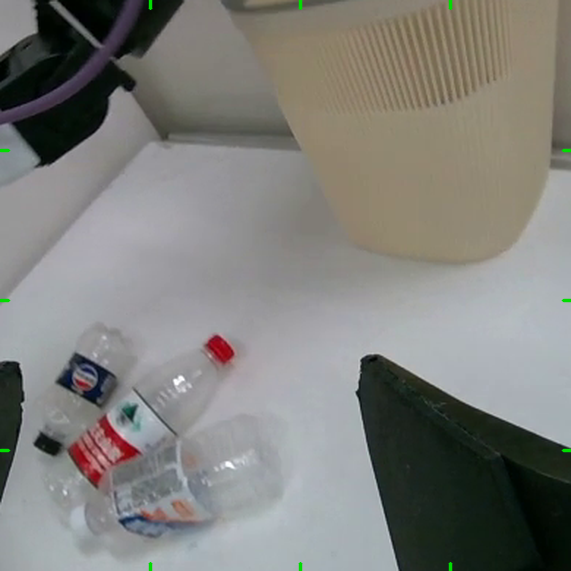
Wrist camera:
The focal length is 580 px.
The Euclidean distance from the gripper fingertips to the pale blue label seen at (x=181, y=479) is 36.3 cm.
